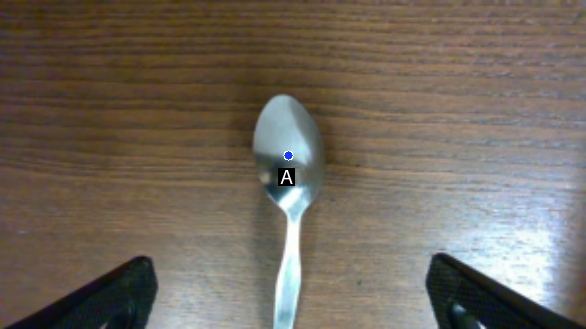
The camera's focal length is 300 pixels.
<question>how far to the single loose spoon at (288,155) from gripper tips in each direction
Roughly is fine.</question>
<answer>0.00 m to the left, 0.03 m up and 0.03 m forward</answer>
